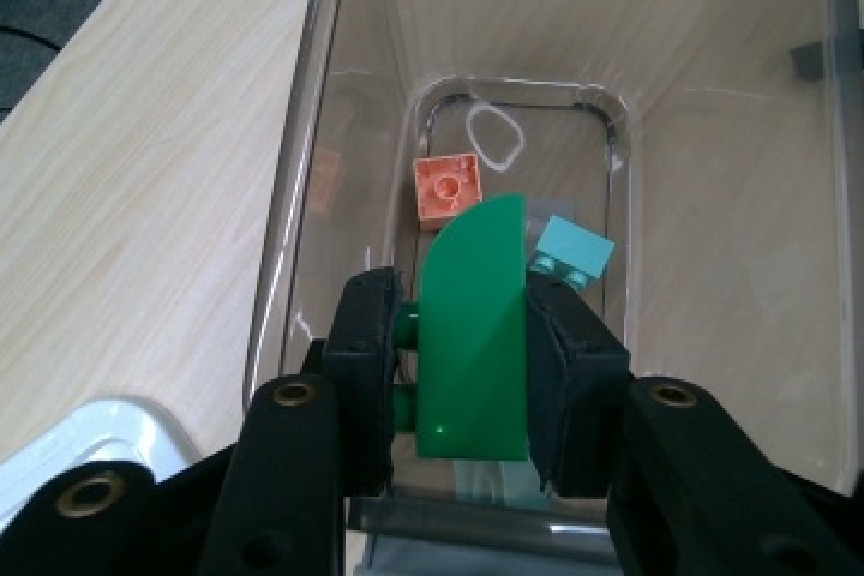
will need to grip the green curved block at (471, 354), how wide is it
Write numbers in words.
Two centimetres
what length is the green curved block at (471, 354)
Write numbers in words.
Five centimetres
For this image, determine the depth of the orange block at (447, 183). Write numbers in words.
Twenty-six centimetres
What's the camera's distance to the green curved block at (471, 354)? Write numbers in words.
Nine centimetres
